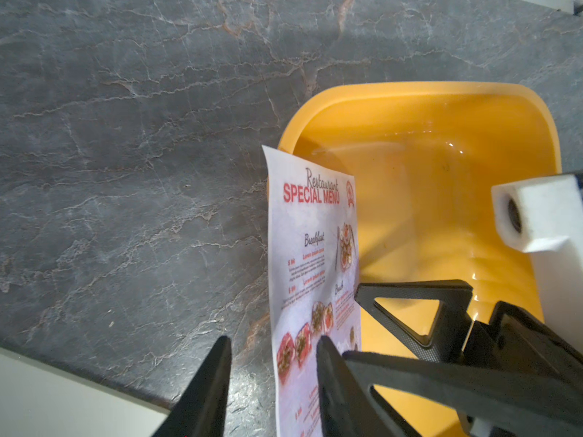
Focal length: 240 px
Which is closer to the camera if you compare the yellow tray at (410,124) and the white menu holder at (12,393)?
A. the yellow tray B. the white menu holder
B
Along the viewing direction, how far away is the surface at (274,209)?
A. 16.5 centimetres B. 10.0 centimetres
B
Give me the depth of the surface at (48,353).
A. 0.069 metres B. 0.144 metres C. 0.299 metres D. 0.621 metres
B
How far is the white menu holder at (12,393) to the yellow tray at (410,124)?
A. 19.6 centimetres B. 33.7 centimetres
B
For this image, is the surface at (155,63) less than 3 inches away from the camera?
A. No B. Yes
A
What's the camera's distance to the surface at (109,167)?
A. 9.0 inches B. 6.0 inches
B
